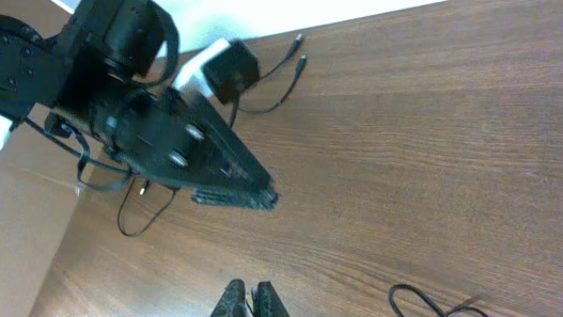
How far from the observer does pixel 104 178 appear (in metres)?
0.872

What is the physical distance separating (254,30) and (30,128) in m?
0.601

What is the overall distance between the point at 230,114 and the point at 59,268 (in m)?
0.606

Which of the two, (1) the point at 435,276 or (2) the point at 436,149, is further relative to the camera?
(2) the point at 436,149

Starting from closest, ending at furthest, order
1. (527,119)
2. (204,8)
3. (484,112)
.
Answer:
(527,119), (484,112), (204,8)

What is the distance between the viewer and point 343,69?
0.569m

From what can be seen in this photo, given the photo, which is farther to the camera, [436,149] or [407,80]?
[407,80]

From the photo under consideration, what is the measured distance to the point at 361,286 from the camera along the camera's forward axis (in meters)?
0.414

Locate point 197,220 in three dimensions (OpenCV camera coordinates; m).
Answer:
(-0.153, 0.112, 0.615)

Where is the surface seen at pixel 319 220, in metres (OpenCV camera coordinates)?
(0.052, 0.086, 0.480)

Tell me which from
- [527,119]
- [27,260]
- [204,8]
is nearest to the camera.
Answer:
[527,119]

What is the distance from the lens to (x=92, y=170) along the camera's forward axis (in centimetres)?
93.0

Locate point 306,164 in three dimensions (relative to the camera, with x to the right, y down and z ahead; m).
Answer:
(0.036, 0.010, 0.532)

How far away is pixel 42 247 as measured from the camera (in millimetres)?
838

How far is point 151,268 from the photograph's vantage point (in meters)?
0.631

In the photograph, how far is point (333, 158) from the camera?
509 mm

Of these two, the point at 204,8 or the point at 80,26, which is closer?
the point at 80,26

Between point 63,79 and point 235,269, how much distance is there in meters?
0.372

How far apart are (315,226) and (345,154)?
0.364 feet

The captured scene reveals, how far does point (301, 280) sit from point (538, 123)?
32.3cm

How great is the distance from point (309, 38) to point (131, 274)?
0.565 m

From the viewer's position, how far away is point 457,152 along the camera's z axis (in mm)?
419

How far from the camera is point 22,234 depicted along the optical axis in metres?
0.803
